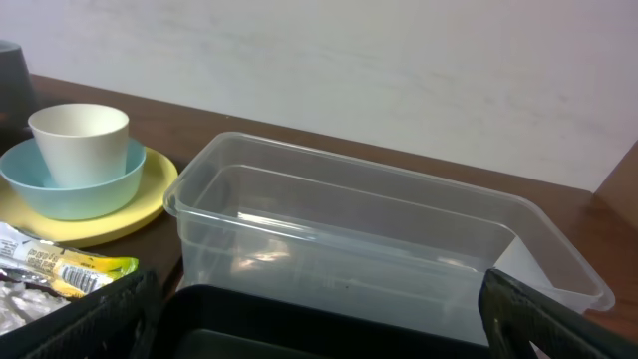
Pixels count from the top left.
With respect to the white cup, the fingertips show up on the right side of the frame.
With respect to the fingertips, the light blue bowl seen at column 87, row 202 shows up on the left side of the frame.
